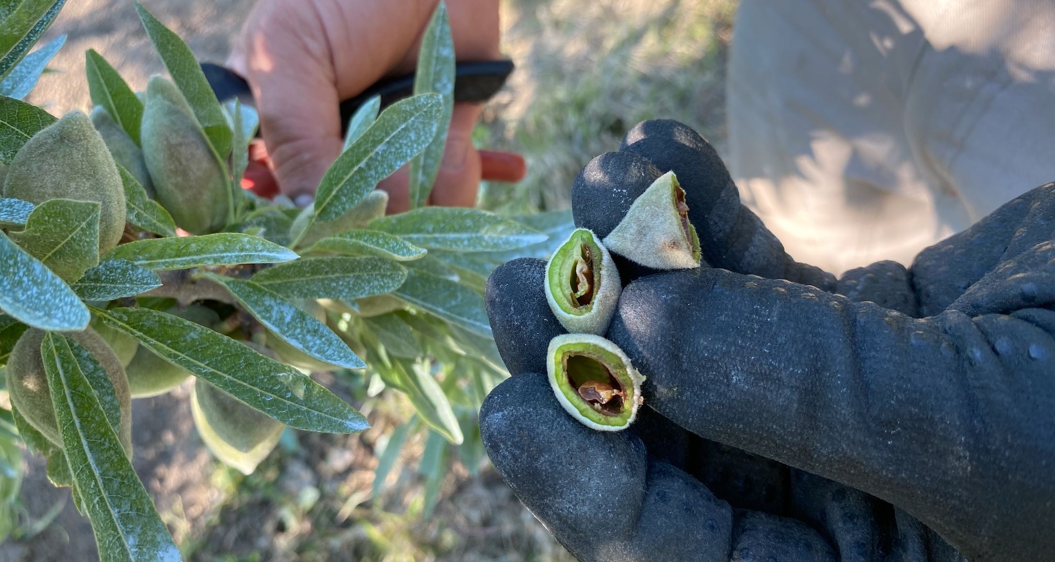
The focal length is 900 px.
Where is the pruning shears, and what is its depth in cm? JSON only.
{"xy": [388, 92], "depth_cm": 29.5}
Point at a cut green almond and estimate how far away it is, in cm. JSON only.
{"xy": [582, 284], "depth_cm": 16.2}
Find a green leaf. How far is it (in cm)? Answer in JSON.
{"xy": [239, 371], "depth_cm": 17.4}
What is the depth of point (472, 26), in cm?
31.3
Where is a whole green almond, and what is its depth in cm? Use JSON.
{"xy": [182, 160], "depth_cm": 20.1}
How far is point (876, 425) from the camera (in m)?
0.149
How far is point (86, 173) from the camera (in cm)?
16.1
